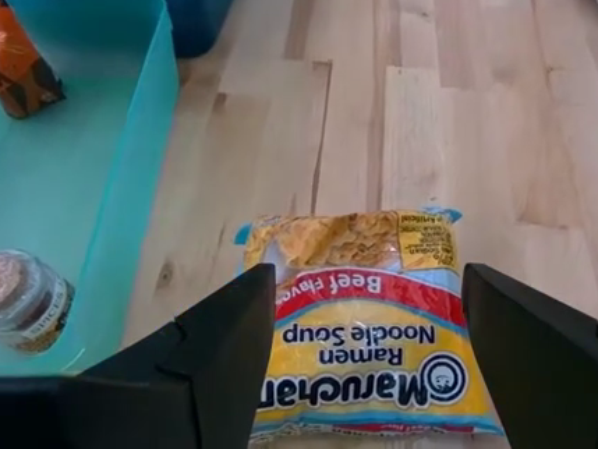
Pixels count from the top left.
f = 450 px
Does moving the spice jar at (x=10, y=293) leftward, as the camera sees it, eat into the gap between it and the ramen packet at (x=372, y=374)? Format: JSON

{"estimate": "no"}

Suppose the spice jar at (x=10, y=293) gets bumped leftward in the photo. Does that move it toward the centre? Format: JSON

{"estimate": "no"}

